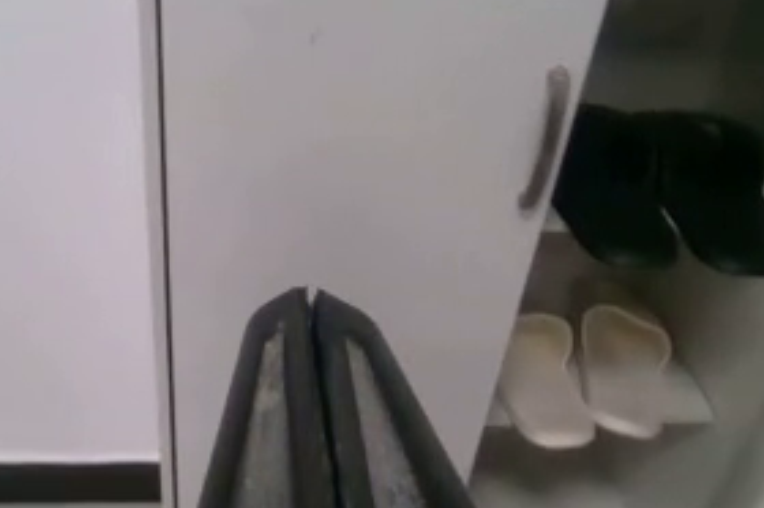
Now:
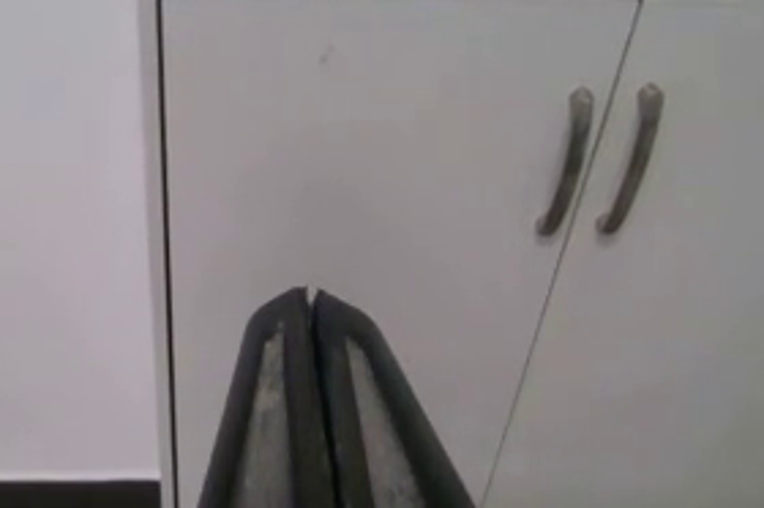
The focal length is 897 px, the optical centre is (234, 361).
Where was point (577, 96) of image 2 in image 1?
[554, 75]
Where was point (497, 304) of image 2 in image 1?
[481, 277]
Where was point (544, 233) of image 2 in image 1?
[525, 207]
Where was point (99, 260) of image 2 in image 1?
[100, 244]
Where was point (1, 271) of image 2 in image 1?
[4, 255]
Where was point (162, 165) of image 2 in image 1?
[160, 140]
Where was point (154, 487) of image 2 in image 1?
[153, 469]
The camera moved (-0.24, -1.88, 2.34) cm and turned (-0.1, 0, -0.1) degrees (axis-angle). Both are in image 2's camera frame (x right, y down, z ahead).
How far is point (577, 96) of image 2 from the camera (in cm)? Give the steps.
Match in image 1: (554, 75)
Lens distortion: small
Corrected for the turn = (554, 75) rotated by (0.1, 0, 0.1) degrees = (555, 74)
Parallax in x = 555 - 577 = -22 px
Pixels from centre = 555 - 234 = 321 px
Depth = (focal length · move right - pixels from centre · move ahead) / parallax = (897 · (-0.24) - 321 · 2.34) / (-22) = (-215.28 - 751.14) / (-22) = -966.42 / (-22) = 43.9 cm
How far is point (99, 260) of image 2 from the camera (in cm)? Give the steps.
Match in image 1: (100, 244)
Lens distortion: small
Corrected for the turn = (100, 244) rotated by (0.1, 0, 0.1) degrees = (100, 242)
Parallax in y = 242 - 260 = -18 px
Pixels from centre = 242 - 361 = -119 px
Depth = (focal length · move down - pixels from centre · move ahead) / parallax = (897 · (-1.88) - (-119) · 2.34) / (-18) = (-1686.36 - (-278.46)) / (-18) = -1407.9 / (-18) = 78.2 cm
